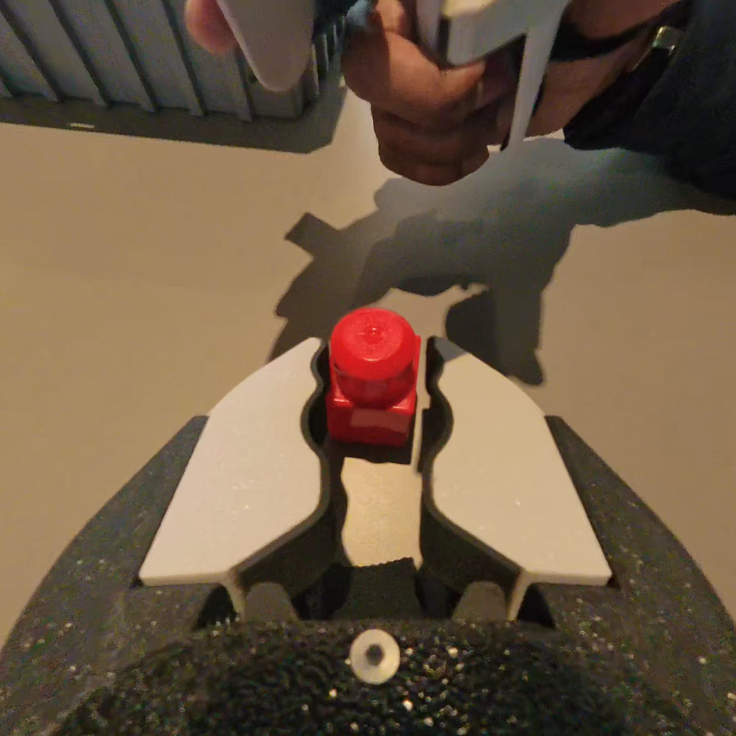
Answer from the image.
Of pixel <469, 444> and the bench at <102, 292>, the camera is farther from the bench at <102, 292>.
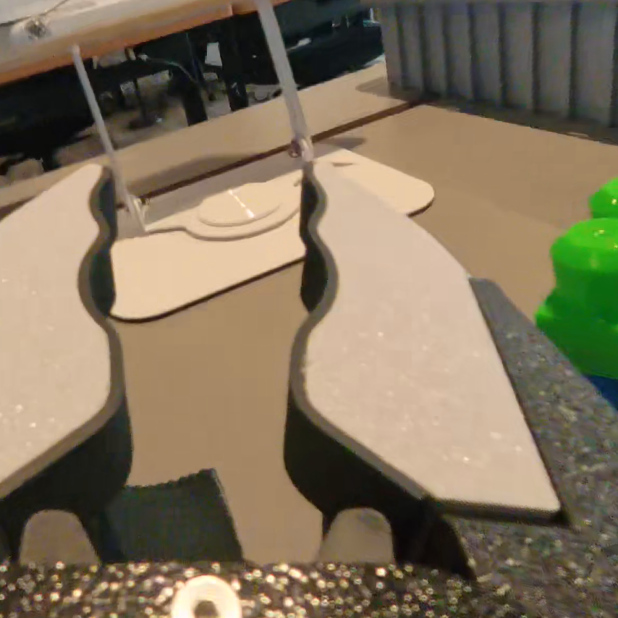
Of pixel <559, 312> and the grey ribbed bin at <571, 38>, the camera is farther from the grey ribbed bin at <571, 38>.
